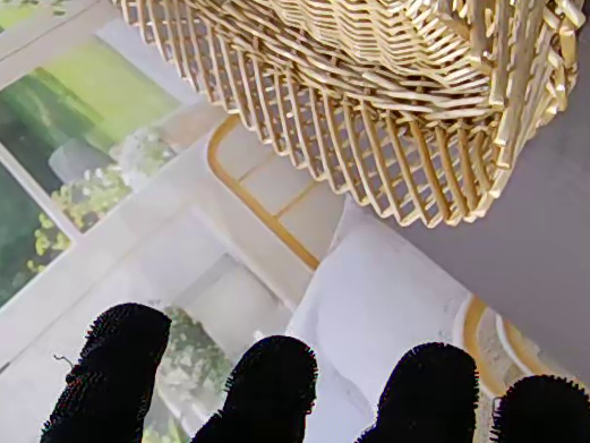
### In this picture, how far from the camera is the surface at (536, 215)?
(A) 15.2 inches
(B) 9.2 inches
A

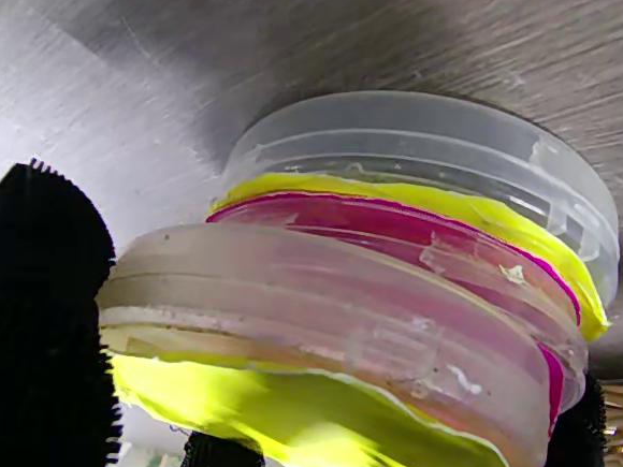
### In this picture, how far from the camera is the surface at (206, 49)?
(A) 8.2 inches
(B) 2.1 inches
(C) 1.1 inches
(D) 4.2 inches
D

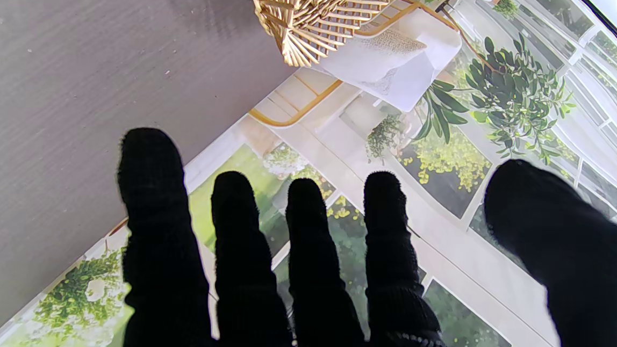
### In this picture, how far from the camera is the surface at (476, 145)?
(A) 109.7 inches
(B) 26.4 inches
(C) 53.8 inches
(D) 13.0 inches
B

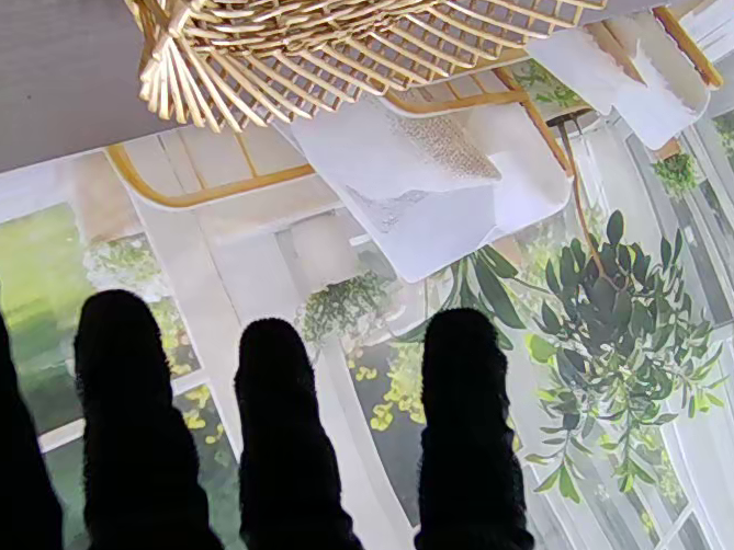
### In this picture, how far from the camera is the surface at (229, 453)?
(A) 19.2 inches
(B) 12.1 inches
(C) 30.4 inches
A

